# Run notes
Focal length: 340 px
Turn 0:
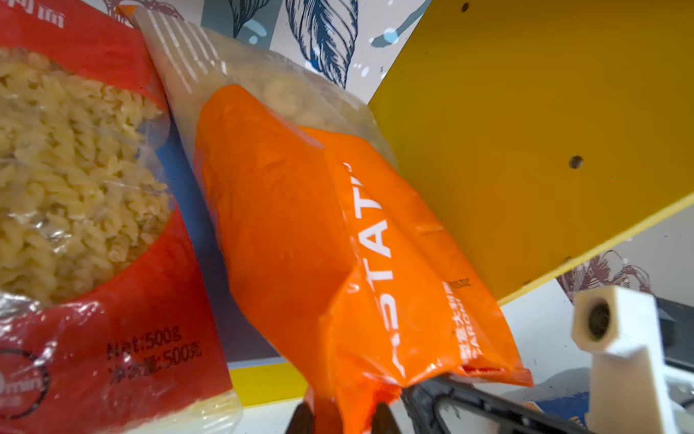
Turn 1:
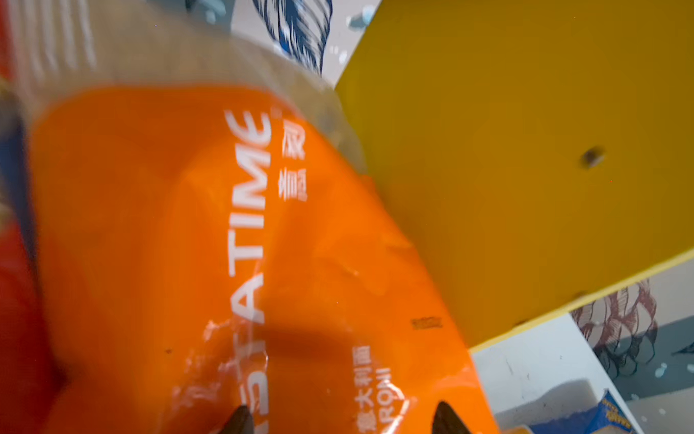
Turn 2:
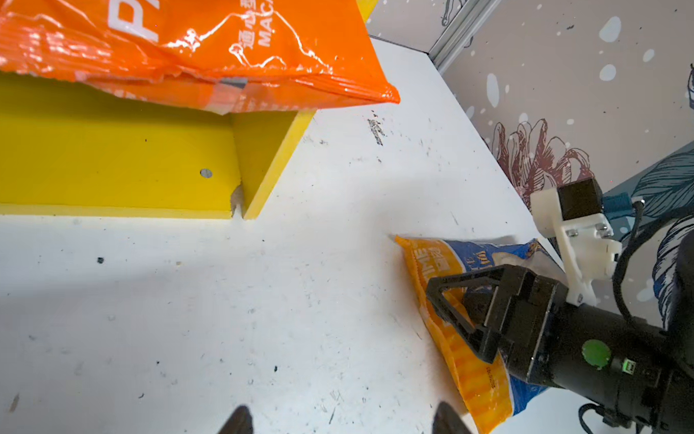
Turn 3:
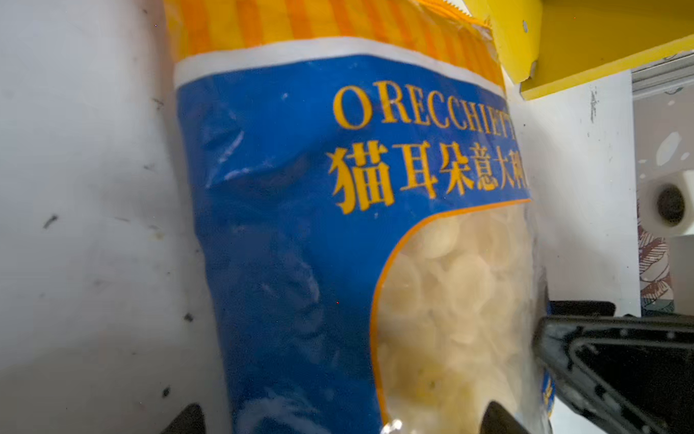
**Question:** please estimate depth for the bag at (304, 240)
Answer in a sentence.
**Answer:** The distance from the camera to the bag at (304, 240) is 8.5cm.

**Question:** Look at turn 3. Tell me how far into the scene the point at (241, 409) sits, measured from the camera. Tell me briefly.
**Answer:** The camera is separated from the point at (241, 409) by 8.8cm.

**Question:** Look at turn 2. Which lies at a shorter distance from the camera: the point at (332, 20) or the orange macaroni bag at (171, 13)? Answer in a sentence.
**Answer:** Of the point at (332, 20) and the orange macaroni bag at (171, 13), nearest the camera position is the orange macaroni bag at (171, 13).

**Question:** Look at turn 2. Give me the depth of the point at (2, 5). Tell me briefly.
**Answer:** The point at (2, 5) lies at roughly 10.1cm from the camera.

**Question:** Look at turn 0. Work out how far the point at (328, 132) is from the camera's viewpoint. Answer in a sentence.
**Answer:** The range from the camera to the point at (328, 132) is 19.4cm.

